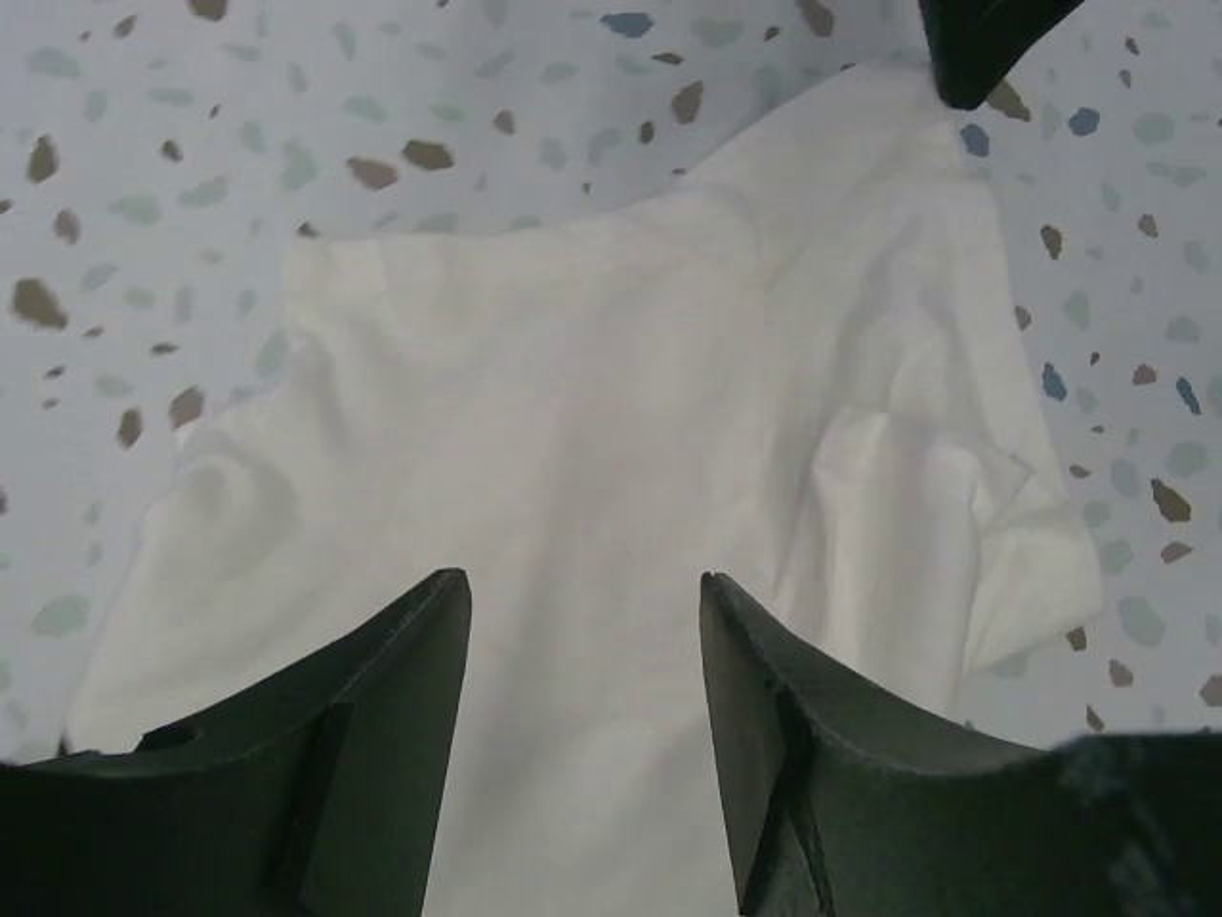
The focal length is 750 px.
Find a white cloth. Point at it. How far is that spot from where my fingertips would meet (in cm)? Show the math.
Where the fingertips would meet: at (582, 587), depth ≈ 14.8 cm
White cloth: at (757, 373), depth ≈ 29.1 cm
Forward = object depth - fingertip depth = 29.1 - 14.8 = 14.3 cm
Right of the fingertips ≈ 6.0 cm
Down from the fingertips ≈ -6.0 cm
Distance = √(forward² + right² + down²) = √(14.3² + 6.0² + (-6.0)²) = 16.6 cm
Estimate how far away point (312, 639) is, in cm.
26.3
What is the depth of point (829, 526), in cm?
28.3
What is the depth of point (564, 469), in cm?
28.0
